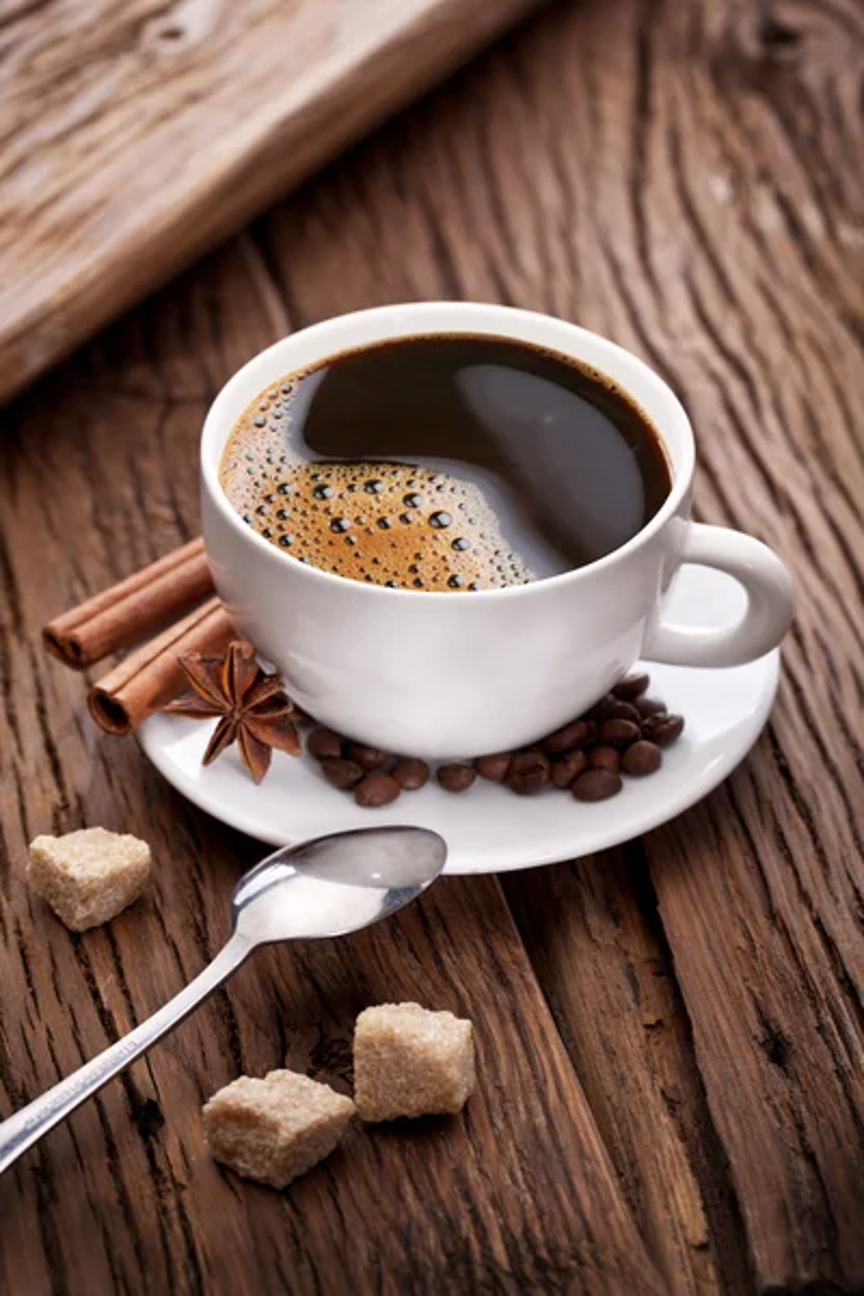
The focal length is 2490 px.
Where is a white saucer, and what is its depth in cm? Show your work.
Pixel: (491, 806)
Edge pixels: (189, 798), (763, 724)
Size in pixels = √((763 − 189)² + (798 − 724)²) = 579 px
Physical size ≈ 11.5 cm
Distance from the camera = focal length × physical size / size in pixels = 2490 × 11.5 / 579 = 49.5 cm
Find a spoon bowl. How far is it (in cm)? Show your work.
Pixel: (335, 884)
Edge pixels: (234, 916), (446, 847)
Size in pixels = √((446 − 234)² + (916 − 847)²) = 223 px
Physical size ≈ 4.3 cm
Distance from the camera = focal length × physical size / size in pixels = 2490 × 4.3 / 223 = 48.0 cm
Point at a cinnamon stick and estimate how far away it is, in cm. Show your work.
Pixel: (130, 608)
Edge pixels: (52, 653), (206, 562)
Size in pixels = √((206 − 52)² + (653 − 562)²) = 179 px
Physical size ≈ 3.8 cm
Distance from the camera = focal length × physical size / size in pixels = 2490 × 3.8 / 179 = 52.9 cm
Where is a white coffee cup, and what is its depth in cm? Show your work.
Pixel: (482, 631)
Edge pixels: (210, 558), (789, 601)
Size in pixels = √((789 − 210)² + (601 − 558)²) = 581 px
Physical size ≈ 11.3 cm
Distance from the camera = focal length × physical size / size in pixels = 2490 × 11.3 / 581 = 48.4 cm
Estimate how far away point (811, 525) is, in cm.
59.0
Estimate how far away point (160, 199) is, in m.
0.621
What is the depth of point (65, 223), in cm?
61.0
